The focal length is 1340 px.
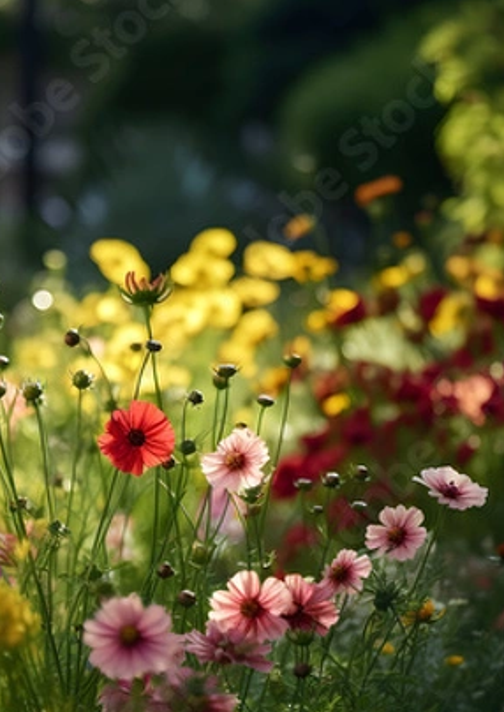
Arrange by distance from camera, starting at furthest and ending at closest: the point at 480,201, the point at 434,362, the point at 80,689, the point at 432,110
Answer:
the point at 432,110 → the point at 480,201 → the point at 434,362 → the point at 80,689

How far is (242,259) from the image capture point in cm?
1046

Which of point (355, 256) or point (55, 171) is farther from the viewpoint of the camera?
point (55, 171)

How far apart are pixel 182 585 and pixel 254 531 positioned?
0.25 metres

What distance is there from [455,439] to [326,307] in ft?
1.99

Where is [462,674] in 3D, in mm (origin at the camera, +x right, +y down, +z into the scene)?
(443, 670, 2844)

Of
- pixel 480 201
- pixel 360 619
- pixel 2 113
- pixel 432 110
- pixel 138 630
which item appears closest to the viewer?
pixel 138 630

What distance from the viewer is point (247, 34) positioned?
13048mm

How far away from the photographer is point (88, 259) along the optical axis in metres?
9.89

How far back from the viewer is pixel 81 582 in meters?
2.31

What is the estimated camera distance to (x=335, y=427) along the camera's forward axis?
4178 mm

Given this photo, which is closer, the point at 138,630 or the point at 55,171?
the point at 138,630

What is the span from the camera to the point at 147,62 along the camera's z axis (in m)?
13.4

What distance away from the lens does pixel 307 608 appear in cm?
214

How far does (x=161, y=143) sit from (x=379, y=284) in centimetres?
692

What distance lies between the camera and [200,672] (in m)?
2.24

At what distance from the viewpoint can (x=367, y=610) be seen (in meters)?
3.16

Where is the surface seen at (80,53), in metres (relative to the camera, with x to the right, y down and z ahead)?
(-1.69, -2.97, 13.14)

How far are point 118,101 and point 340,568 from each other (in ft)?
37.9

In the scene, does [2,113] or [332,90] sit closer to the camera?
[332,90]

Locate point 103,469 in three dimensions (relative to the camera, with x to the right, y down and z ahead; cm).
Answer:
(-31, 24, 279)

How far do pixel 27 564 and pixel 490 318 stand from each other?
2.64 meters

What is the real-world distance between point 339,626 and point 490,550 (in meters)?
1.06
